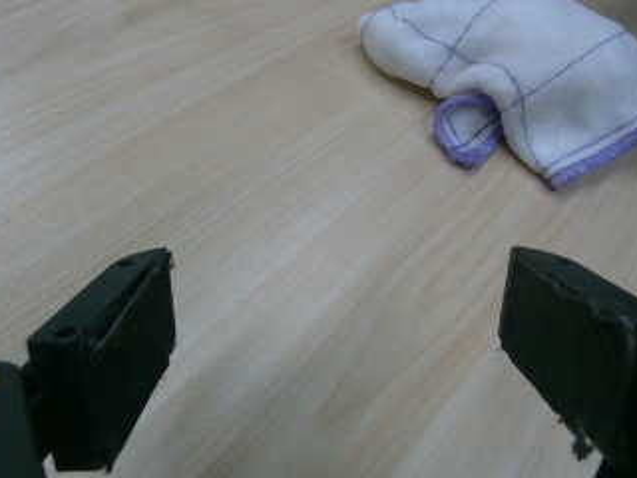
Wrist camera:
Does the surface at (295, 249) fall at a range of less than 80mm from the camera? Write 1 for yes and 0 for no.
0
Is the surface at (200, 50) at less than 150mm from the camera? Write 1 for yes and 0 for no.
0
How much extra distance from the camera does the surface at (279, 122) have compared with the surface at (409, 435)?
63mm
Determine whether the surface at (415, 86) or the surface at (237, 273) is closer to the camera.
the surface at (237, 273)
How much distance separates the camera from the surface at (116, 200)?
148mm
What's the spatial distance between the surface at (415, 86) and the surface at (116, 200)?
148mm
